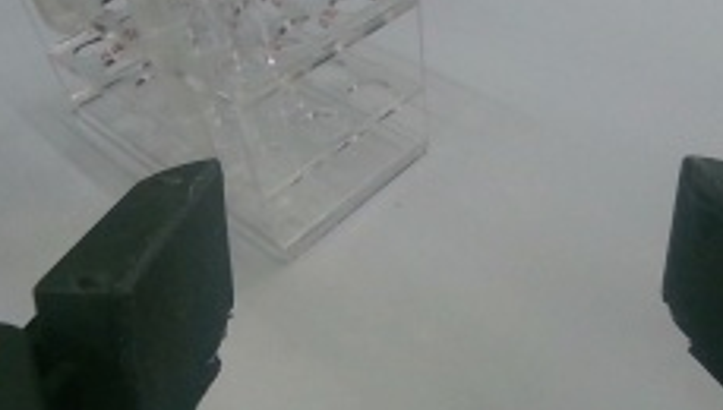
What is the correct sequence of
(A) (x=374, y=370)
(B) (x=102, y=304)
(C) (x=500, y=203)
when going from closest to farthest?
(B) (x=102, y=304)
(A) (x=374, y=370)
(C) (x=500, y=203)

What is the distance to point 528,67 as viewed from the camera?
317 millimetres

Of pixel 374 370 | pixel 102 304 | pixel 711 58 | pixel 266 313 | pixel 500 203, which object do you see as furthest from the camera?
pixel 711 58

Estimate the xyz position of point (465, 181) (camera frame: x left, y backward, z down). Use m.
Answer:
(-0.041, -0.268, -0.009)

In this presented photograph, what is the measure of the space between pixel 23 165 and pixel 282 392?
170 mm

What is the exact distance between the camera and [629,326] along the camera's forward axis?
213 mm

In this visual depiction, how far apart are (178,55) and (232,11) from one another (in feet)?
0.090

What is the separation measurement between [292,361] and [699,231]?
0.498 feet

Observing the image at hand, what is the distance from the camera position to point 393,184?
27.0 centimetres

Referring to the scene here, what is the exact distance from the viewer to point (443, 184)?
267mm

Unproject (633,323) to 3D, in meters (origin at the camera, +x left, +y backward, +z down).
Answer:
(-0.087, -0.214, 0.038)

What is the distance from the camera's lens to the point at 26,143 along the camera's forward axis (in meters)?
0.315

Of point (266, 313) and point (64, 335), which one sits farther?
point (266, 313)

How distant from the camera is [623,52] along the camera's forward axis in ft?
1.044

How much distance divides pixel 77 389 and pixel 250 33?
0.175m

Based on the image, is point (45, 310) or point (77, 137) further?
point (77, 137)

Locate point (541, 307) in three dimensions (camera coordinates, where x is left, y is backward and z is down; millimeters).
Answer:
(-59, -222, 34)

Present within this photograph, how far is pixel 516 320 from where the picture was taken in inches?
8.64

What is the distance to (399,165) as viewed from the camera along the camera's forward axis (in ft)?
0.899

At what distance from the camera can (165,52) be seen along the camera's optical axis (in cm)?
23.1

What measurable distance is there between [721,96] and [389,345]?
186 millimetres

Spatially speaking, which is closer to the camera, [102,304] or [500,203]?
[102,304]
